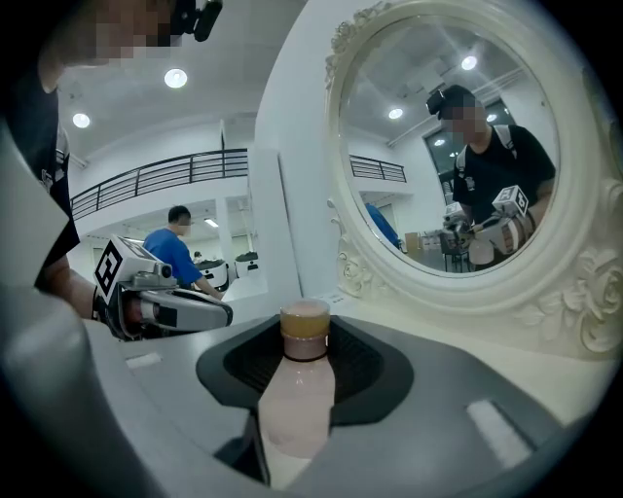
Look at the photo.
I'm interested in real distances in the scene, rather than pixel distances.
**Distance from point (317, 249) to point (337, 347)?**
Roughly 63.6 cm.

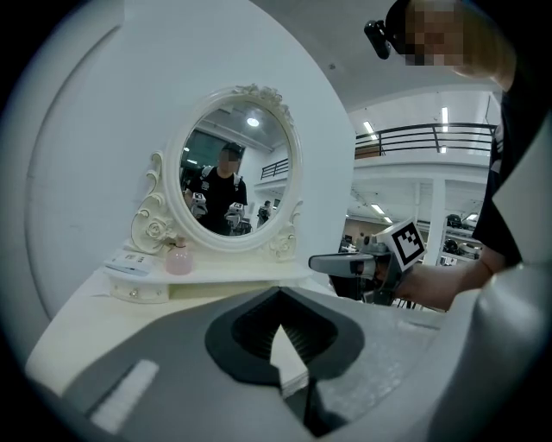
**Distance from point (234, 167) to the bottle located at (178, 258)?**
Roughly 37.3 cm.

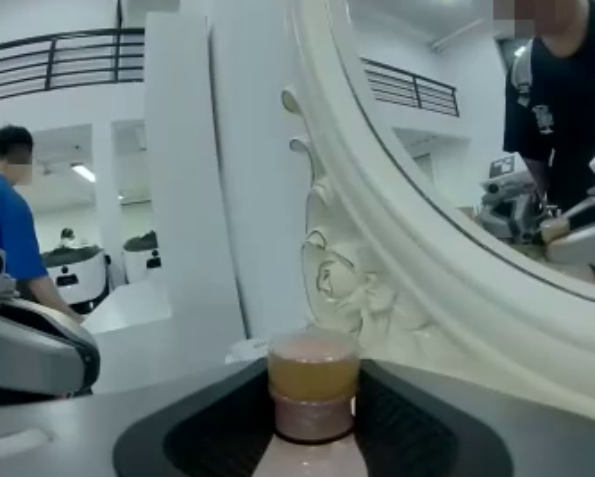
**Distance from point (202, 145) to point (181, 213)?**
Roughly 25.2 cm.

